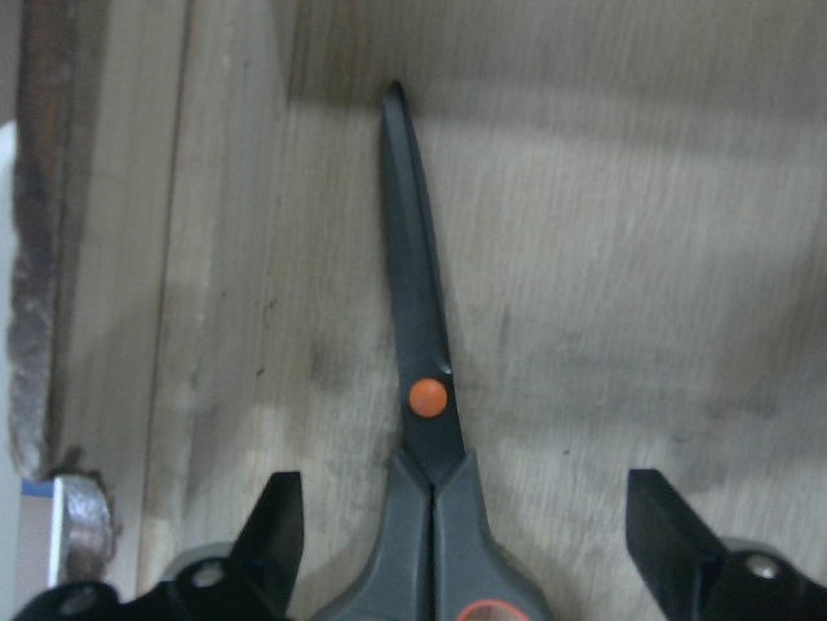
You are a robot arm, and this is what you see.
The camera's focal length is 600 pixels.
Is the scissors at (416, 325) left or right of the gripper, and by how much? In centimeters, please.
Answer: left by 1.2 centimeters
